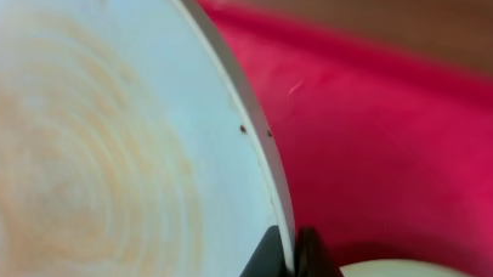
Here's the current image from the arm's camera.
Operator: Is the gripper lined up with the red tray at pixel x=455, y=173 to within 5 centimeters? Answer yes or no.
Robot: No.
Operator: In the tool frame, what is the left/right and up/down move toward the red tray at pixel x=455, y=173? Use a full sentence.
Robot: The alignment correction needed for the red tray at pixel x=455, y=173 in the tool frame is 3.9 inches to the right and 2.6 inches down.
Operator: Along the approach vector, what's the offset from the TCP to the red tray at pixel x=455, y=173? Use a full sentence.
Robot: In the pointing direction, the distance still to close between the jaws and the red tray at pixel x=455, y=173 is 4.9 inches.
